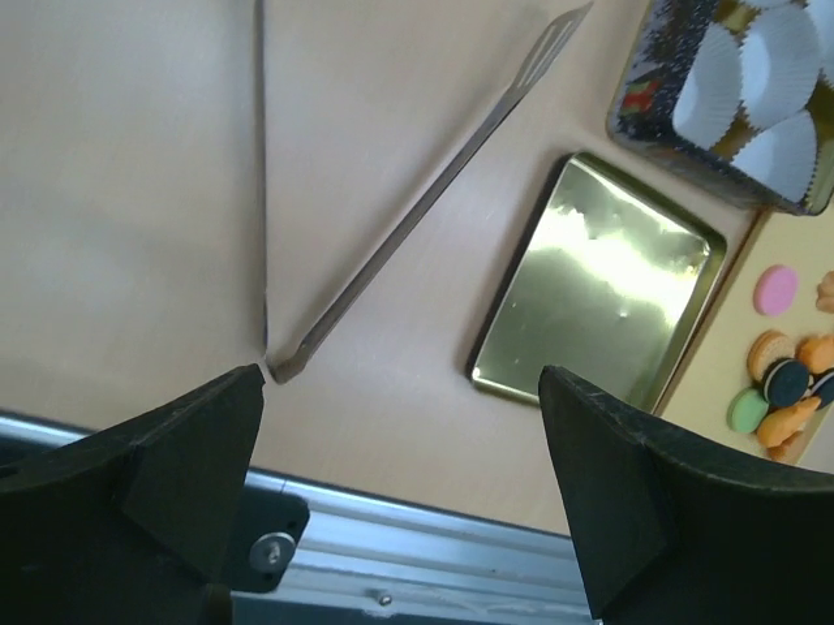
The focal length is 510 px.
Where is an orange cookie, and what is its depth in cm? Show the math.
Location: (772, 345)
Edge pixels: (747, 367), (787, 338)
Span in pixels = sqrt((787 - 747)^2 + (367 - 338)^2) = 49 px
Actual span: about 4.5 cm
Distance from the camera = focal length * actual span / span in pixels = 510 * 4.5 / 49 = 46.8 cm
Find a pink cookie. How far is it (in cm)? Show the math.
Location: (777, 287)
Edge pixels: (764, 314), (787, 267)
Span in pixels = sqrt((787 - 764)^2 + (314 - 267)^2) = 52 px
Actual span: about 4.6 cm
Distance from the camera = focal length * actual span / span in pixels = 510 * 4.6 / 52 = 45.1 cm
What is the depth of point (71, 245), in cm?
25.0
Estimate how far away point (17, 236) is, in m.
0.241
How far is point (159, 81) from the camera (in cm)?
24.4
